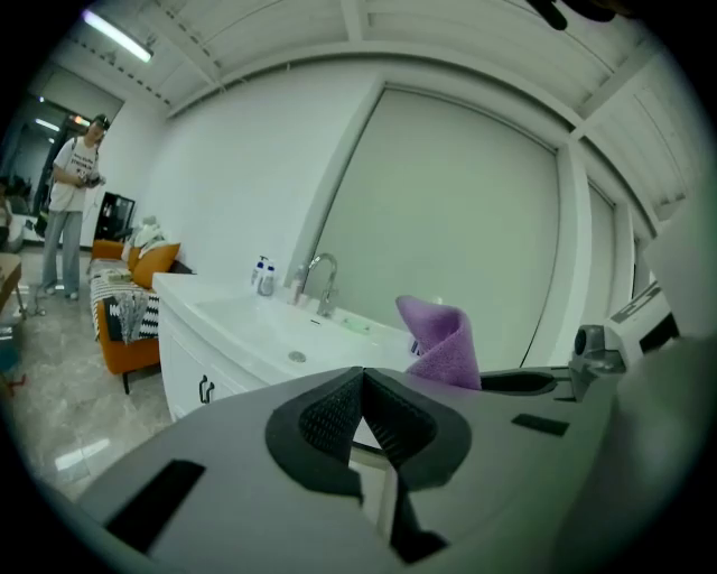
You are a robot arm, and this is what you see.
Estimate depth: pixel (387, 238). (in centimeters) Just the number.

91.2

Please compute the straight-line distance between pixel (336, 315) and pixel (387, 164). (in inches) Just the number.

37.0

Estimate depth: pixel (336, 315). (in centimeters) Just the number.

72.1

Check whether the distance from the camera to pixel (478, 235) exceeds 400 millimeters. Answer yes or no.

Yes.

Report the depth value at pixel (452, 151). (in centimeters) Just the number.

84.7

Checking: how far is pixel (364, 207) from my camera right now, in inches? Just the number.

36.6

